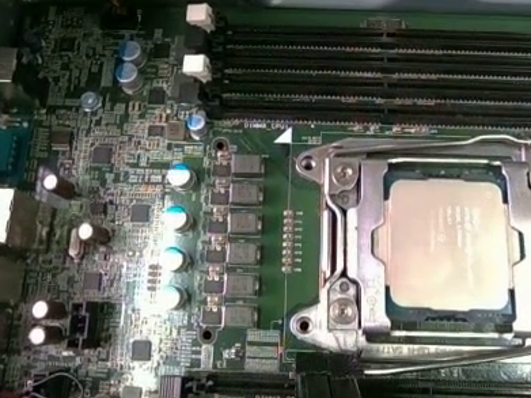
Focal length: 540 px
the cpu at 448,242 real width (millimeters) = 44
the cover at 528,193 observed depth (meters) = 0.183
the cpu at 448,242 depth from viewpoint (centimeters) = 17.8
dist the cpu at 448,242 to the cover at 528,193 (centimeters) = 3.4
